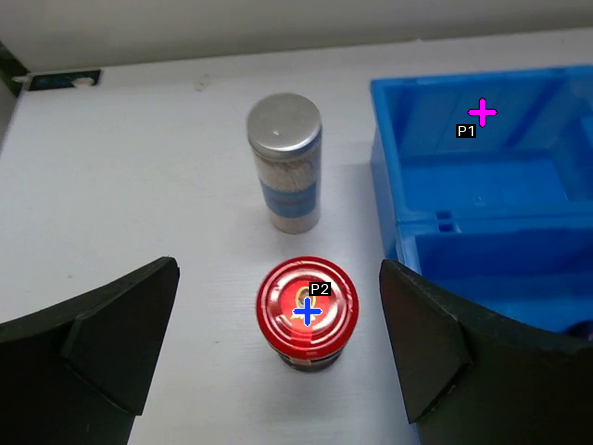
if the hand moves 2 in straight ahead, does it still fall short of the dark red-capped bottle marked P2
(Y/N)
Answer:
N
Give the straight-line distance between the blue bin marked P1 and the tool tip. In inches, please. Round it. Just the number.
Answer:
13
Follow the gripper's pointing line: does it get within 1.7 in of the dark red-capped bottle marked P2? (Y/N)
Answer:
N
